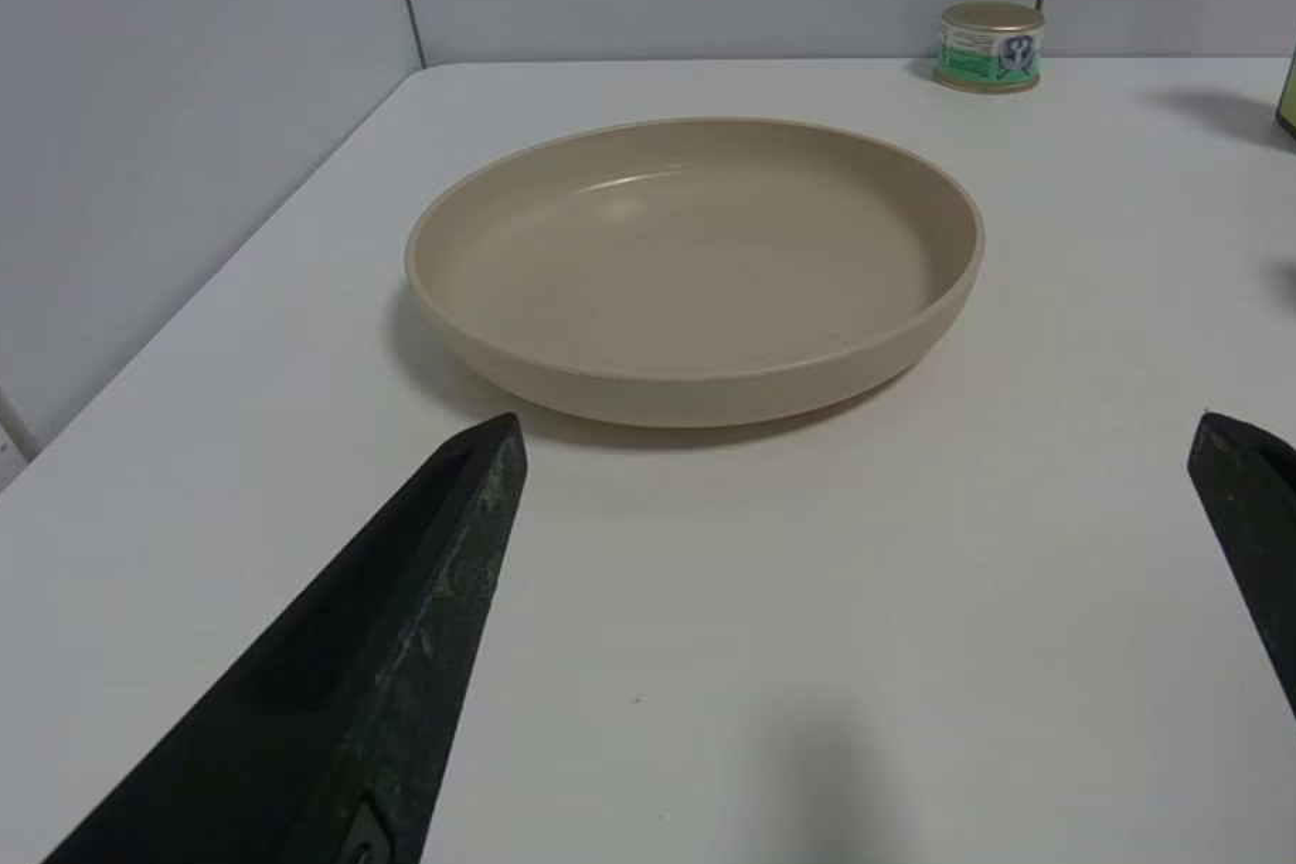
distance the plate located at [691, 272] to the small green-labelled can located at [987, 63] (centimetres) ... 28
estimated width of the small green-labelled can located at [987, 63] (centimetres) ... 6
